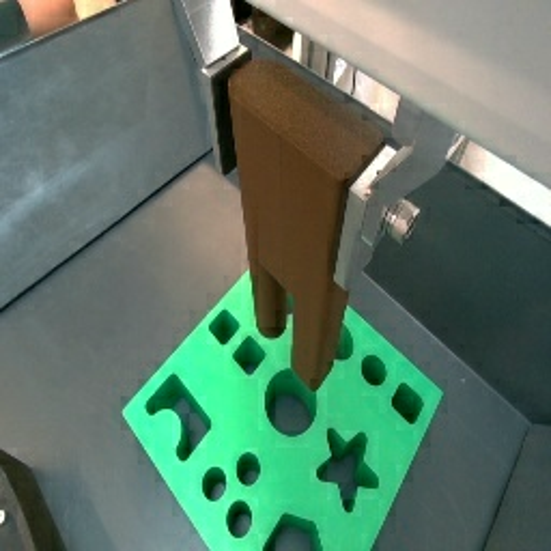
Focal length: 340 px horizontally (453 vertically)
(1) Find the distance between pixel (242,435) and the camera. In centimeters, please. Don't use digits.
Solution: Thirty-three centimetres.
(2) Please report the distance between the lens and pixel (168,341). In centimeters, please. Don't use digits.
Solution: Forty-three centimetres.
(3) Looking from the camera, how much further away is pixel (13,61) than pixel (418,87)? In centimeters, please. Don't use digits.
Solution: Thirty-four centimetres.
(4) the depth at pixel (63,216)? In centimeters, please. Don't use digits.
Solution: Forty-eight centimetres.
(5) Give me the range from the camera to pixel (104,308). In centimeters, please. Don't use digits.
Solution: Forty-five centimetres.
(6) Looking at this photo, what's the depth of pixel (358,242)? In centimeters, please. Don't use digits.
Solution: Twelve centimetres.
(7) Pixel (168,341) and pixel (104,308): distance? In centimeters, please. Don't use digits.
Solution: Ten centimetres.
